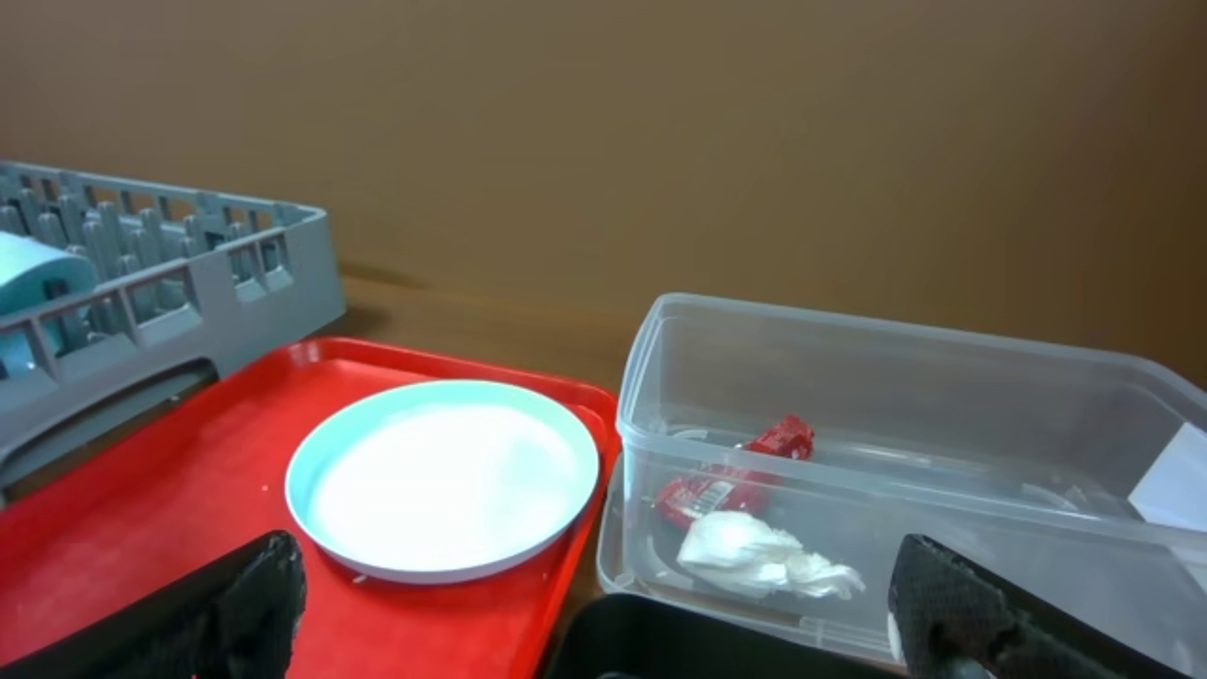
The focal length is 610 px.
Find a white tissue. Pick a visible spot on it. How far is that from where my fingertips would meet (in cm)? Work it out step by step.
Where the fingertips would meet: pixel (596, 561), depth ≈ 9.5 cm
White tissue: pixel (744, 555), depth ≈ 29.5 cm
Ahead = object depth - fingertip depth = 29.5 - 9.5 = 20.0 cm
Right of the fingertips ≈ 7.1 cm
Down from the fingertips ≈ 7.1 cm
Total distance = √(ahead² + right² + down²) = √(20.0² + 7.1² + 7.1²) = 22.4 cm
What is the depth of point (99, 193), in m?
0.68
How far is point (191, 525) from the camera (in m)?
0.34
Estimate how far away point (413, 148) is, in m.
0.63
